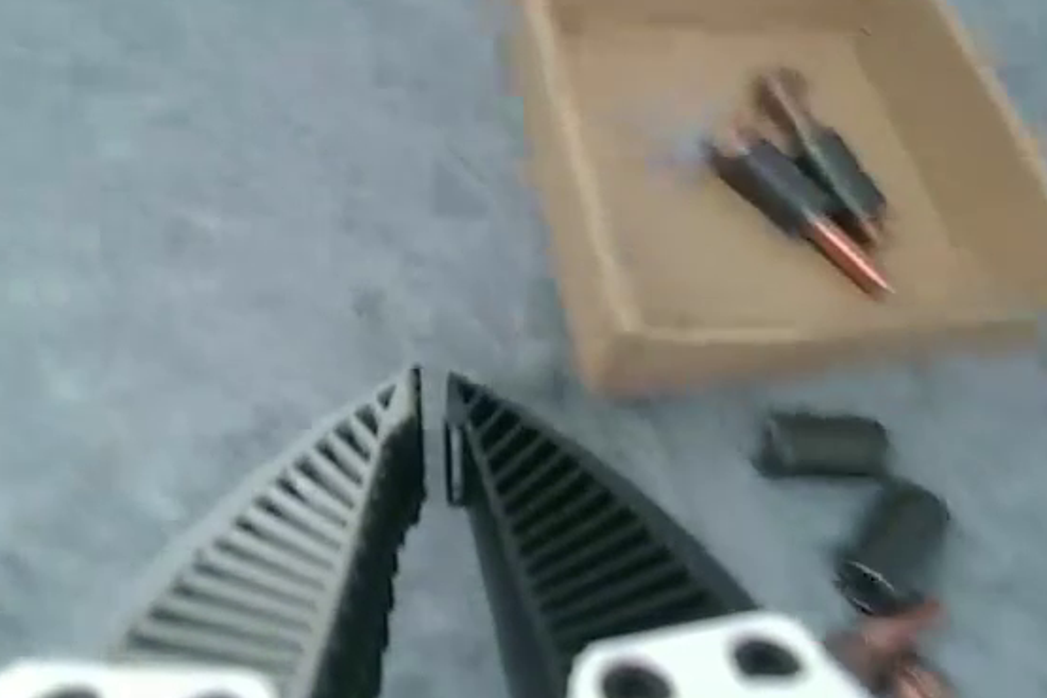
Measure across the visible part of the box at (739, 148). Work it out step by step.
True span ≈ 14.9 cm
Endpoints: (535, 176), (1014, 111)
Span in the image = √((1014 − 535)² + (176 − 111)²) = 483 px
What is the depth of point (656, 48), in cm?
29.3
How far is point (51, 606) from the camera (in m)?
0.186
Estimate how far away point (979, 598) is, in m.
0.219
